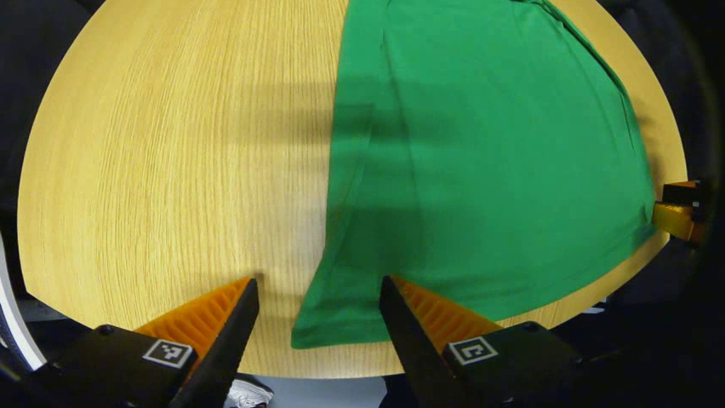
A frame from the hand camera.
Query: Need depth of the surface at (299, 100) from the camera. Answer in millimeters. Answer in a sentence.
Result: Looking through the camera, the surface at (299, 100) is about 169 mm away.
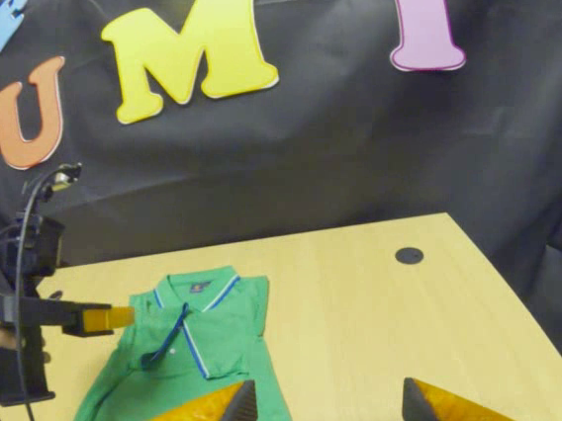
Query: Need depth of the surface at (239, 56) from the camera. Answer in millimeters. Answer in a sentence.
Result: Looking through the camera, the surface at (239, 56) is about 549 mm away.
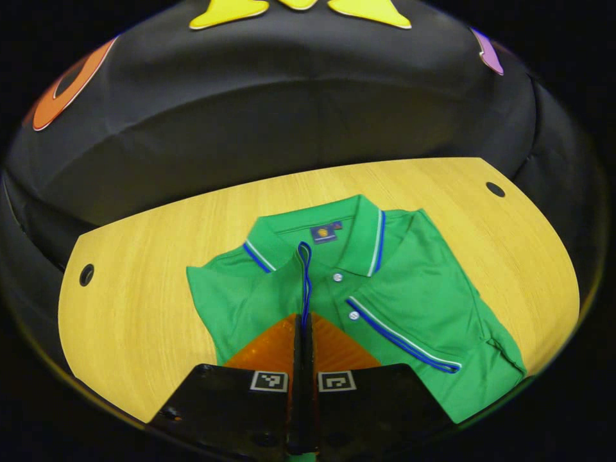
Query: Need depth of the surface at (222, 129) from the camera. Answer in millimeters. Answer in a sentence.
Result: Looking through the camera, the surface at (222, 129) is about 240 mm away.
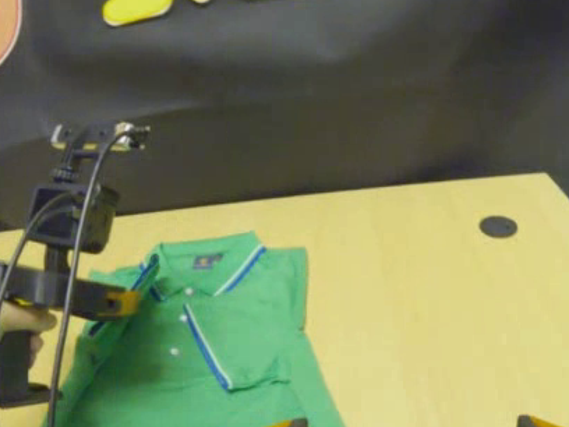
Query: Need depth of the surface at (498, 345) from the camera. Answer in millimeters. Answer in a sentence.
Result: Looking through the camera, the surface at (498, 345) is about 388 mm away.
